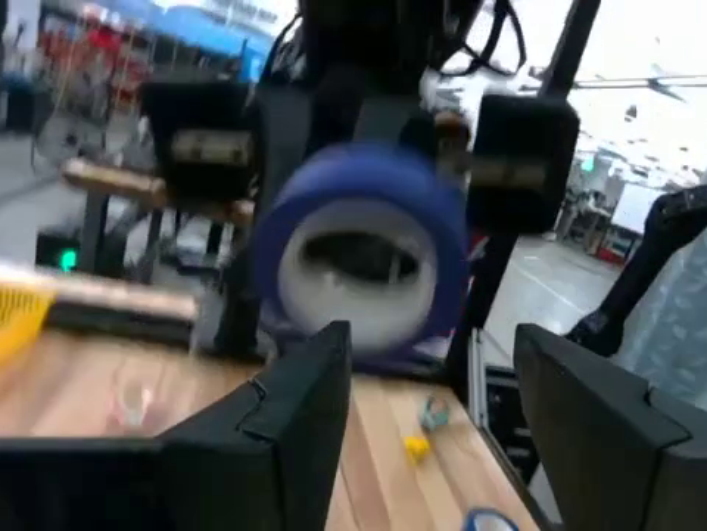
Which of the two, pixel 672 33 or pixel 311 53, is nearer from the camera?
pixel 311 53

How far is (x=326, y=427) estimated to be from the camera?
0.268 feet

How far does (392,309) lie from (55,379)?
0.58 m

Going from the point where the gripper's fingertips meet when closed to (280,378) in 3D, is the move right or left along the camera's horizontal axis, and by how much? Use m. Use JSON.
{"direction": "left", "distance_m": 0.031}

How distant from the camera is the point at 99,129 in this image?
171.80 inches

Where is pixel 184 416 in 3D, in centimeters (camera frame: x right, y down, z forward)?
(-19.8, 17.9, 57.7)

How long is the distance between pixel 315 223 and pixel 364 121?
72mm

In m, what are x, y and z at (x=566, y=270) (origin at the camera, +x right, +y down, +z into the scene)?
(2.235, 0.055, 4.828)

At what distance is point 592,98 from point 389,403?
4.47 m

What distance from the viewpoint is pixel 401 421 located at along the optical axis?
686 mm

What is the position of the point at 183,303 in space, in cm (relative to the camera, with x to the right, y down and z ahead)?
(-29.3, 6.6, 85.3)

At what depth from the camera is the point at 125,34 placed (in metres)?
4.30

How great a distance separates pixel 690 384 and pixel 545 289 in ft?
7.55

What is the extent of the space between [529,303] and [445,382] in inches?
126.55

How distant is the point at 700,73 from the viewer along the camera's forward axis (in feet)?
12.11

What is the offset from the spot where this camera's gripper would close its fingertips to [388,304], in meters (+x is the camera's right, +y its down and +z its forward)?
(-0.008, -0.008, 0.040)

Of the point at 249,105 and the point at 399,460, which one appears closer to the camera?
the point at 249,105

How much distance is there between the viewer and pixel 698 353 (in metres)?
1.86

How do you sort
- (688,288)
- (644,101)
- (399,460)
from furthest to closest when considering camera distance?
(644,101) > (688,288) > (399,460)

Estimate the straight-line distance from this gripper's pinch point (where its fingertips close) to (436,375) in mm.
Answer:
737

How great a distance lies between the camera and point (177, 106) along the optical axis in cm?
21.6

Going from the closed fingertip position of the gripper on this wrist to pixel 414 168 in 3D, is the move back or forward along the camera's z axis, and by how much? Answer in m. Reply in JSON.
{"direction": "forward", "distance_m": 0.027}

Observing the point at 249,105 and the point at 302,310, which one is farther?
the point at 249,105

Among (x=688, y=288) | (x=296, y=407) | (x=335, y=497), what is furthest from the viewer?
(x=688, y=288)

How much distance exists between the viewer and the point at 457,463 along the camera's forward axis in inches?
24.23

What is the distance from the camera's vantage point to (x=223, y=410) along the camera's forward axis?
6.8 cm

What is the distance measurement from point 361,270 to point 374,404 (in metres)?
0.59
